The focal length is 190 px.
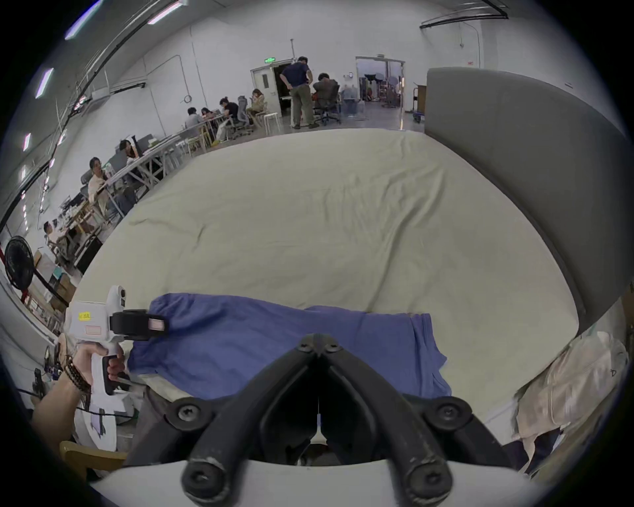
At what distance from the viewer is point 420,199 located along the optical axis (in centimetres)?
45.9

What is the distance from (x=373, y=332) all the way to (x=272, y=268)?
216mm

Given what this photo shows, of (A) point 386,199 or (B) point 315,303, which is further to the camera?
(A) point 386,199

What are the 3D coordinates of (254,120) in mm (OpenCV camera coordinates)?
(-1741, -3711, 4197)

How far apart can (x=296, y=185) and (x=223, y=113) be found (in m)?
4.984

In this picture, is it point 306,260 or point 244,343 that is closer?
point 244,343

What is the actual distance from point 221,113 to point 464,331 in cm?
566.0

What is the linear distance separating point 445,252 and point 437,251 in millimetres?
20

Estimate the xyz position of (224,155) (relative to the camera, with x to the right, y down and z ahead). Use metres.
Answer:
(-0.607, -0.646, 1.028)

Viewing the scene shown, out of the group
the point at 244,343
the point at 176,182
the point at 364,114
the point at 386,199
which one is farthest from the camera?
the point at 364,114

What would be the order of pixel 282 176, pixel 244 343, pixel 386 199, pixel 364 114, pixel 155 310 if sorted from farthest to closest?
1. pixel 364 114
2. pixel 282 176
3. pixel 386 199
4. pixel 155 310
5. pixel 244 343

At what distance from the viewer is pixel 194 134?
2075mm

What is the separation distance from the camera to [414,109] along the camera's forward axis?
3935mm

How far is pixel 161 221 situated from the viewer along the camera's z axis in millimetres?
566

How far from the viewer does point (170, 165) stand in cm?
116.8

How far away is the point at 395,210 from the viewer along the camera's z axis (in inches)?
17.11

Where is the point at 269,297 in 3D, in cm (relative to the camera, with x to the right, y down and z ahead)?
(-8.2, 7.6, 31.0)

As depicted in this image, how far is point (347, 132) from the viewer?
1038 millimetres

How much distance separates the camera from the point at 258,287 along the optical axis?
0.327 meters

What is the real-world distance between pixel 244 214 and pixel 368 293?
39.4 cm

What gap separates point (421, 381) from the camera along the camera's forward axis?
0.591ft

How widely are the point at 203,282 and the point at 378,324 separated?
1.137 ft

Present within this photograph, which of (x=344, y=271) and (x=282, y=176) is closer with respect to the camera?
(x=344, y=271)
